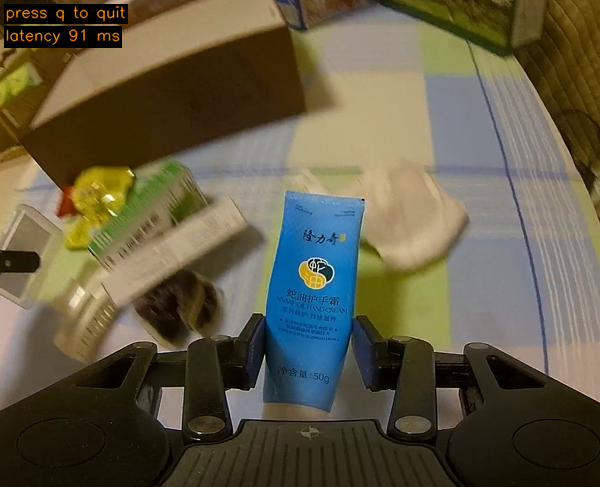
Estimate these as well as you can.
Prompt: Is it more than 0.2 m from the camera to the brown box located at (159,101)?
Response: yes

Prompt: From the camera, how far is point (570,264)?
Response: About 0.232 m from the camera.

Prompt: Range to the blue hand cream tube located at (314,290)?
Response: Maybe 0.149 m.

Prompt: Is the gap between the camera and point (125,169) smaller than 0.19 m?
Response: no

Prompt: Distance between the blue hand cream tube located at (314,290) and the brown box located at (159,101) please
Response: About 0.292 m, straight-line.

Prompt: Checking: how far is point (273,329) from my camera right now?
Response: 0.141 m or so.

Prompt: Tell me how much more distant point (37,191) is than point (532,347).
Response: Roughly 0.228 m farther from the camera.

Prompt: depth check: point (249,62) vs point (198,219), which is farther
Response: Point (249,62), by depth.

